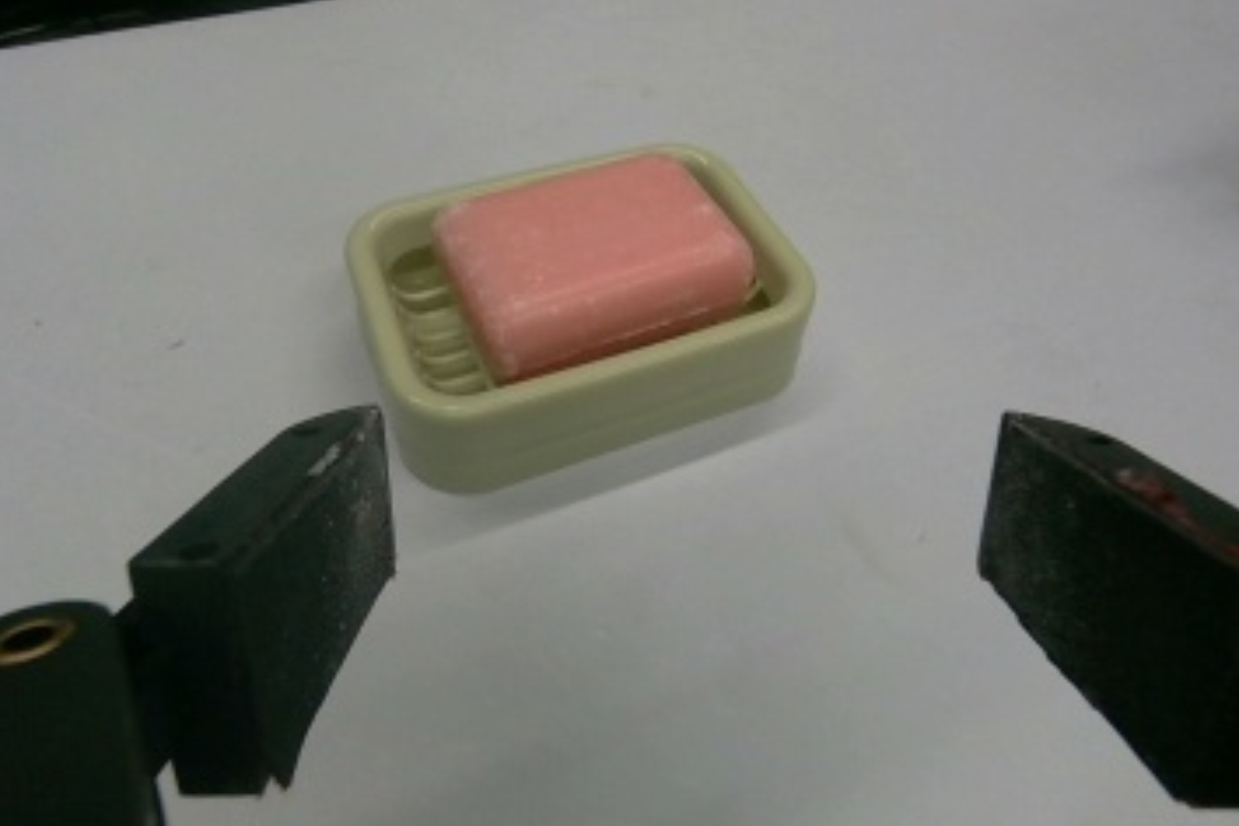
distance from the soap dish at x=484, y=432 to the pink soap bar at x=593, y=257 is roughly 5.3 centimeters
At full length, the pink soap bar measures close to 7.6 centimeters.
The estimated depth of the pink soap bar from the camera is 19.7 centimeters.
